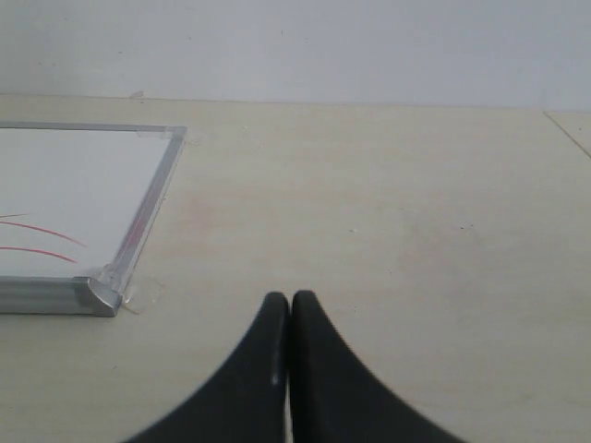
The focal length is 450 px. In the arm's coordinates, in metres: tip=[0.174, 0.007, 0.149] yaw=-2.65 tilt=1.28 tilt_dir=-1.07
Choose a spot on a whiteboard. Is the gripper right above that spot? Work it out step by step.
Whiteboard: at (83, 203)
Where the gripper would land: below the image
Offset right in the image ≈ -0.193 m
Offset up in the image ≈ 0.263 m
Image right, in the arm's axes = (cos(yaw), sin(yaw)) = (cos(-2.65), sin(-2.65)) = (-0.882, -0.472)
Image up, in the arm's axes = (-sin(yaw), cos(yaw)) = (0.472, -0.882)
Move = offset right · image right + offset up · image up = -0.193 · (-0.882, -0.472) + 0.263 · (0.472, -0.882) = (0.294, -0.141) m
New position = tip + move = (0.174, 0.007) + (0.294, -0.141) = (0.468, -0.134) m
Length of the move = √(0.294² + (-0.141)²) = 0.326 m
Lined up (within 0.02 m)? 0.326 ≥ 0.02, so no
